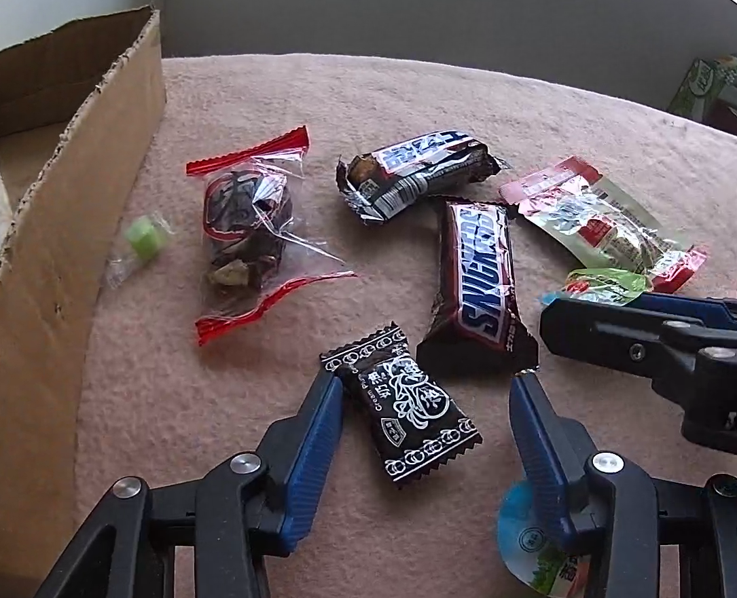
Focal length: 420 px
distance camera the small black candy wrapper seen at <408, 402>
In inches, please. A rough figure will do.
5 in.
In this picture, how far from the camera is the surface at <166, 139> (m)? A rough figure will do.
0.20 m.
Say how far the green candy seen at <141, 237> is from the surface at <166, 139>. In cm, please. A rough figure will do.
8 cm.
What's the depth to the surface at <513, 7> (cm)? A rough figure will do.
58 cm.
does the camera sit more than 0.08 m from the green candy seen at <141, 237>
Yes.
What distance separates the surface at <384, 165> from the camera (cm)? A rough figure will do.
17 cm.
